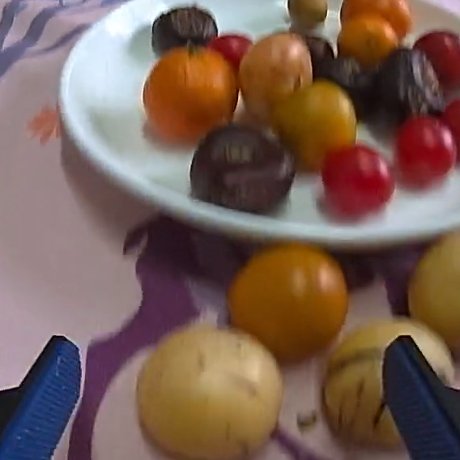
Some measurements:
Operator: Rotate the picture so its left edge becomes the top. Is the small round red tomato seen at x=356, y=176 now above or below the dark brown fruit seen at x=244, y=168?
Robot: Below.
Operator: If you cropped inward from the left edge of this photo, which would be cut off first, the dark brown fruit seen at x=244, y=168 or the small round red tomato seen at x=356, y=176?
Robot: The dark brown fruit.
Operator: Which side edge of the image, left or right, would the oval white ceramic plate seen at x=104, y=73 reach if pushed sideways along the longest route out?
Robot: Right.
